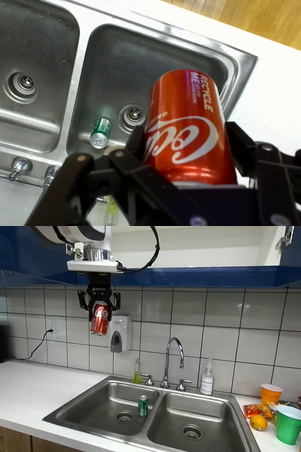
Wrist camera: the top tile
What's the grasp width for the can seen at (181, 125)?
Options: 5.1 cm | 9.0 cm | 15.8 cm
5.1 cm
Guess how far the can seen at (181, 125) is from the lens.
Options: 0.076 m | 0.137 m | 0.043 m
0.137 m
